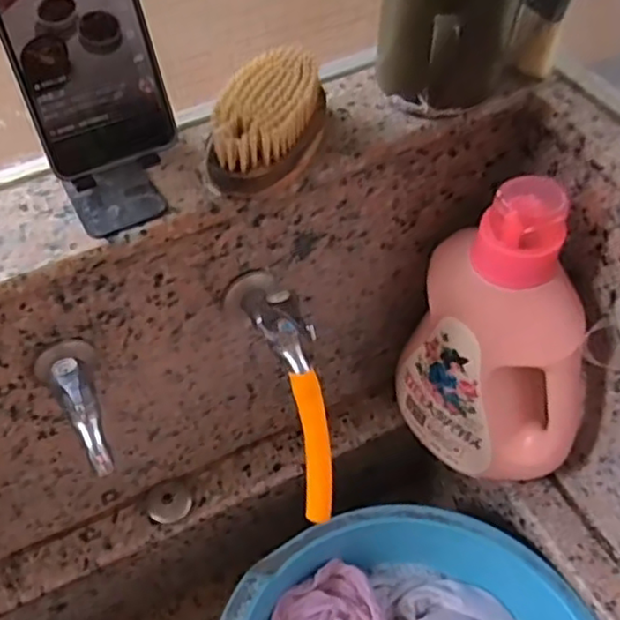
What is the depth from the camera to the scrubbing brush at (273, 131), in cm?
44.9
